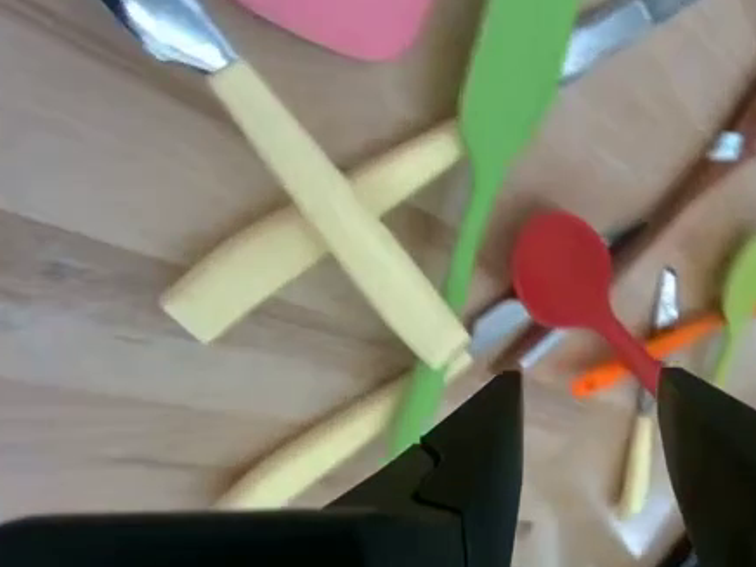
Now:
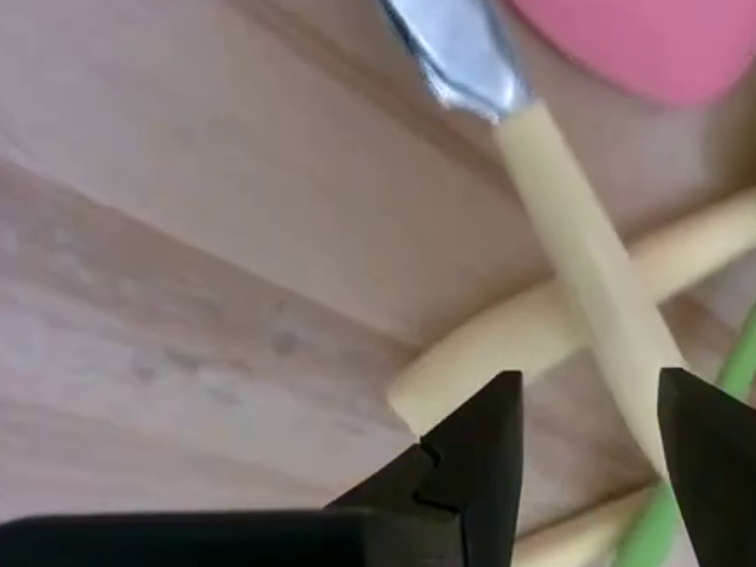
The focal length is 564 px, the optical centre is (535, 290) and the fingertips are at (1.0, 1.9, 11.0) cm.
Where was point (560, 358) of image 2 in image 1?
[309, 265]
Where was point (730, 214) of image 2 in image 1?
[433, 141]
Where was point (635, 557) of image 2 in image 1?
[405, 422]
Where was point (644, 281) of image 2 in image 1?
[367, 201]
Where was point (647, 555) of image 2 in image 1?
[415, 420]
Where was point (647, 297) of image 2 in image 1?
[372, 213]
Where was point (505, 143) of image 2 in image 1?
[221, 92]
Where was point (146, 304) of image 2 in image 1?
out of view
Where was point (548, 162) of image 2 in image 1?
[259, 102]
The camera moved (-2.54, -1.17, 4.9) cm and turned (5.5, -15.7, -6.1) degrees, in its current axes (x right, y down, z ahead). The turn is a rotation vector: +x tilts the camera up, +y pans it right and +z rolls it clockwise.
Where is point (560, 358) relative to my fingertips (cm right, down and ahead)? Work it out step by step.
In image 1: (309, 265)
Lens distortion: small
Corrected for the turn = (309, 265) rotated by (-5.5, 15.7, 6.1) degrees = (475, 305)
Parallax in x = 475 − 560 = -85 px
Pixels from centre = 475 − 535 = -60 px
Depth = (focal length × move right − pixels from centre × move ahead) ÷ parallax = (564 × (-2.54) − (-60) × 4.9) ÷ (-85) = (-1432.56 − (-294)) ÷ (-85) = -1138.56 ÷ (-85) = 13.4 cm
Right of the camera = (x − centre x) × depth ÷ focal length = (560 − 535) × 13.4 ÷ 564 = 0.6 cm
Down from the camera = (y − centre y) × depth ÷ focal length = (358 − 290) × 13.4 ÷ 564 = 1.6 cm
Offset = (right, down, depth) − fingertips = (0.6, 1.6, 13.4) − (1.0, 1.9, 11.0) = (-0.4, -0.3, 2.4) cm
Is that point where the fingertips would close? no
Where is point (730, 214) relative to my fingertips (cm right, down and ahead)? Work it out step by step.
In image 1: (433, 141)
Lens distortion: small
Corrected for the turn = (433, 141) rotated by (-5.5, 15.7, 6.1) degrees = (602, 197)
Parallax in x = 602 − 730 = -128 px
Pixels from centre = 602 − 535 = 67 px
Depth = (focal length × move right − pixels from centre × move ahead) ÷ parallax = (564 × (-2.54) − 67 × 4.9) ÷ (-128) = (-1432.56 − 328.3) ÷ (-128) = -1760.86 ÷ (-128) = 13.8 cm
Right of the camera = (x − centre x) × depth ÷ focal length = (730 − 535) × 13.8 ÷ 564 = 4.8 cm
Down from the camera = (y − centre y) × depth ÷ focal length = (214 − 290) × 13.8 ÷ 564 = -1.9 cm
Offset = (right, down, depth) − fingertips = (4.8, -1.9, 13.8) − (1.0, 1.9, 11.0) = (3.8, -3.8, 2.8) cm
Is that point where the fingertips would close? no
